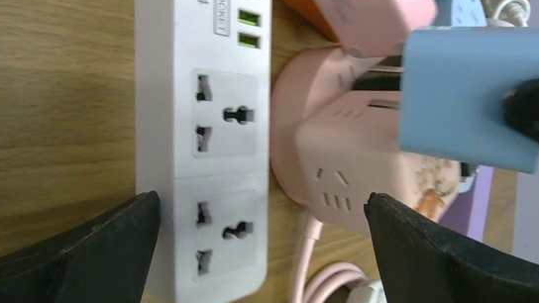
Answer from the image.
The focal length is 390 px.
**Question:** Leaving out the nearer of the plug at (x=475, y=97) and the pink cube socket at (x=356, y=163) to the camera, is the plug at (x=475, y=97) the one left?
**Answer:** no

**Question:** Name the side of the plug at (x=475, y=97) where the strip at (x=212, y=63) is, right or left.
**Answer:** left

**Question:** Tap the plug at (x=475, y=97) on its right side, camera view. Does the plug at (x=475, y=97) end up farther or closer, relative to the strip at (x=212, y=63)?
**Answer:** closer

**Question:** When painting this scene from back to front, would the plug at (x=475, y=97) be painted after the pink cube socket at (x=356, y=163)?
**Answer:** yes

**Question:** If the robot must leave behind whichever item appears nearer the bottom of the photo, which of the strip at (x=212, y=63) or the pink cube socket at (x=356, y=163) does it take?
**Answer:** the strip

